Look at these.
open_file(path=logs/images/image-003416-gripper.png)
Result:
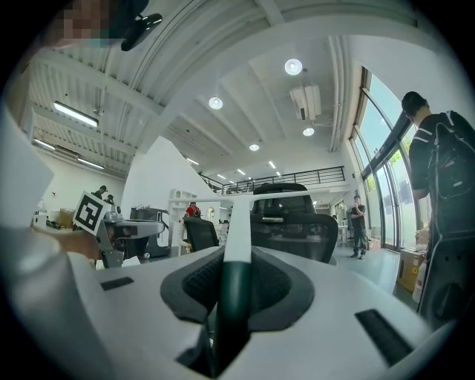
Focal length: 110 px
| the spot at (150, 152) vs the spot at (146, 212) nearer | The spot at (146, 212) |
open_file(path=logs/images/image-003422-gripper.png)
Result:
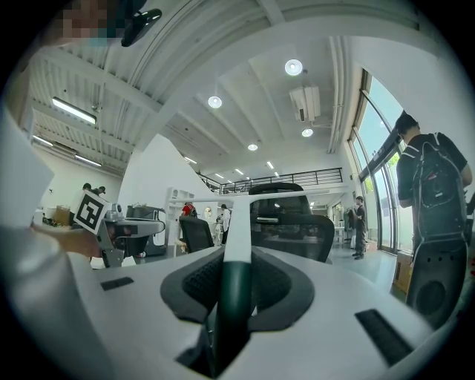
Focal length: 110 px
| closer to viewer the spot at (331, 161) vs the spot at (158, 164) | The spot at (158, 164) |
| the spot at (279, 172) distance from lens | 18 feet |
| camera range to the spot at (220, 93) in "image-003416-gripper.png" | 11 feet |
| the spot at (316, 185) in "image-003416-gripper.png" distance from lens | 15 feet |
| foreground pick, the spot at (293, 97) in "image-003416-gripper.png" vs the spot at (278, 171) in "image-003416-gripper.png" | The spot at (293, 97) in "image-003416-gripper.png" |
